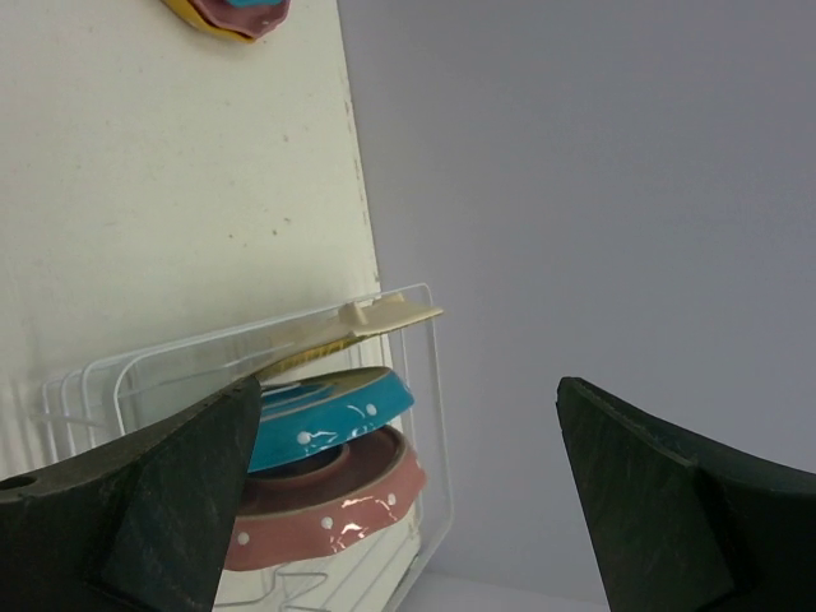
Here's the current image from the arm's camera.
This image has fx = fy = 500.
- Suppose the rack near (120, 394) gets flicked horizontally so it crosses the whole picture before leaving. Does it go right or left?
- right
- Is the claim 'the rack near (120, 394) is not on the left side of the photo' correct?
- no
